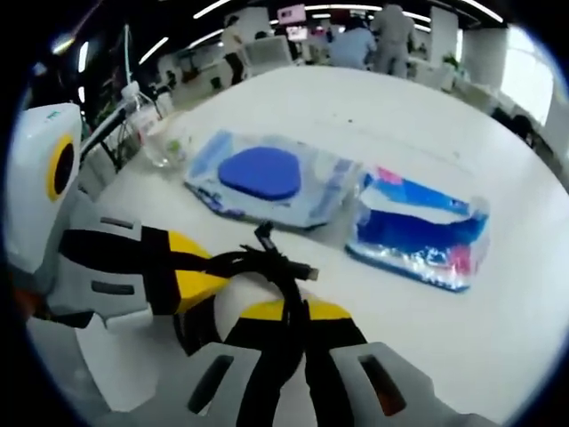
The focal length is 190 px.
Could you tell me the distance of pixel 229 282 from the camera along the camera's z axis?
15.1cm

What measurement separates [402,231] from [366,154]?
0.436 ft

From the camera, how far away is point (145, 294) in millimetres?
73

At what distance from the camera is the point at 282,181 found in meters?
0.195

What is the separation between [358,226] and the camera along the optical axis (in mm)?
146

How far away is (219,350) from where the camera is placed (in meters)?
0.054

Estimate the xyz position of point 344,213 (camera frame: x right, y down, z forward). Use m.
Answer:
(0.050, -0.003, 0.177)

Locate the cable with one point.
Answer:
(267, 267)

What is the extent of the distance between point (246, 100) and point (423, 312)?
54.6 cm

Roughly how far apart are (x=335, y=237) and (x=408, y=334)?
107 mm

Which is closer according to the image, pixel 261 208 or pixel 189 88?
pixel 261 208

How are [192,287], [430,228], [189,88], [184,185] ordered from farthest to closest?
[189,88], [184,185], [430,228], [192,287]

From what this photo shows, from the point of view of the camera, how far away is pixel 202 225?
7.53 inches

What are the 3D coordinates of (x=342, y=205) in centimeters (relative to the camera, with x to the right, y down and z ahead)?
(4.9, -1.1, 18.3)

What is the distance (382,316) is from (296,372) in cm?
7.7

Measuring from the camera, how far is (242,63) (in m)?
2.213

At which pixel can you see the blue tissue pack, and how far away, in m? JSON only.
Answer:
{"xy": [418, 227], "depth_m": 0.127}

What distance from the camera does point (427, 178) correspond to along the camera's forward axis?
7.59 inches

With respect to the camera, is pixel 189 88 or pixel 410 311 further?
pixel 189 88
